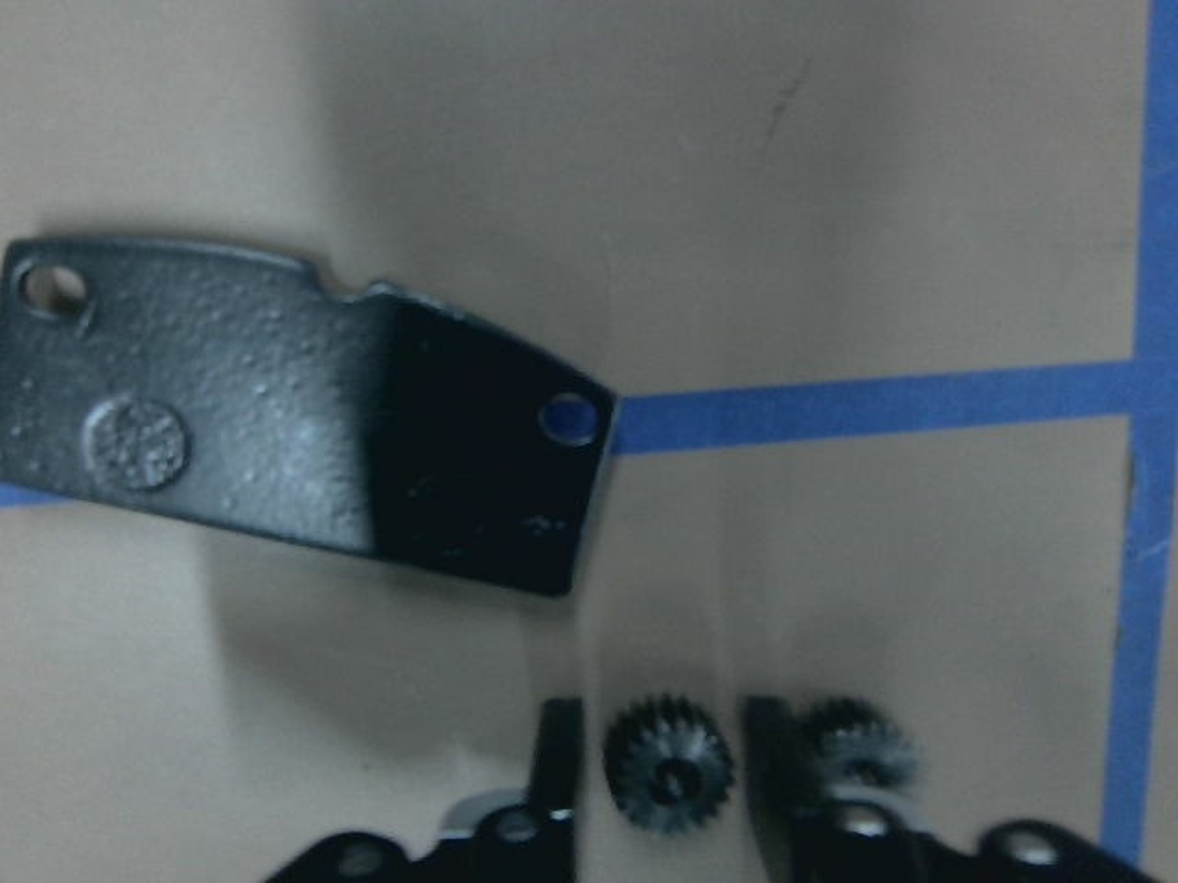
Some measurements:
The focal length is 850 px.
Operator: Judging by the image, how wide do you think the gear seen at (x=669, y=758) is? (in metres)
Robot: Approx. 0.022 m.
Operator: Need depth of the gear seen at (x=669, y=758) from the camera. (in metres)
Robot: Approx. 0.152 m.
